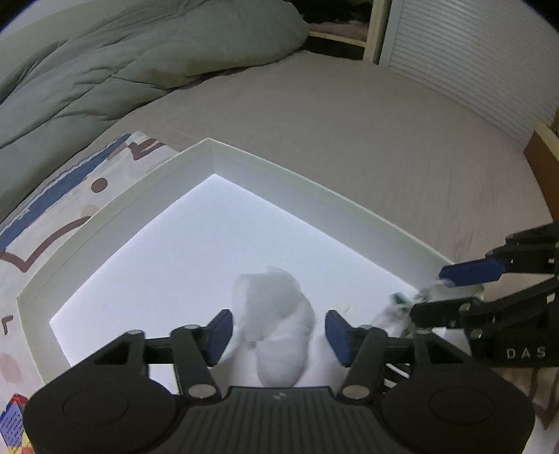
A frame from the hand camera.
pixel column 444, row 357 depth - 3 inches
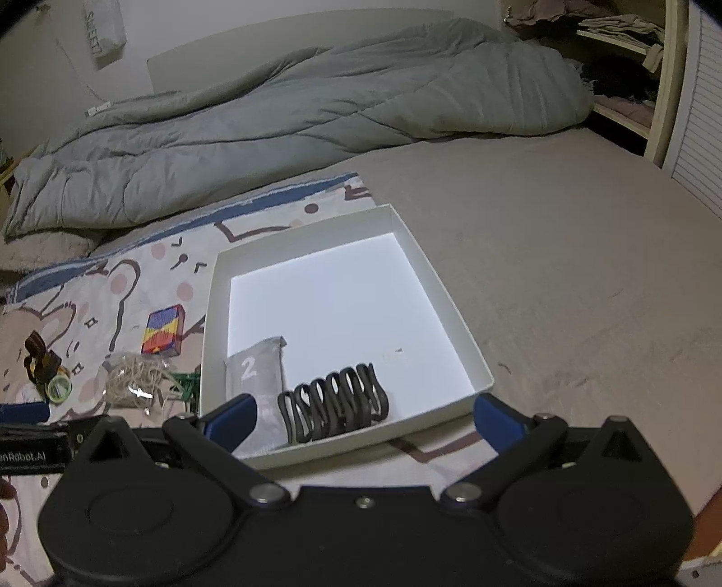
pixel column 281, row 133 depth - 27 inches
